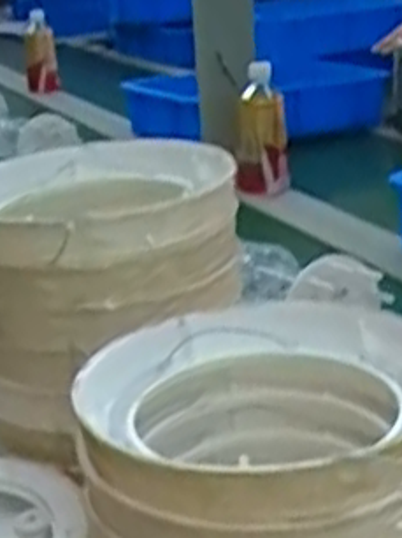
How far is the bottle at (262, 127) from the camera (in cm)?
141.8
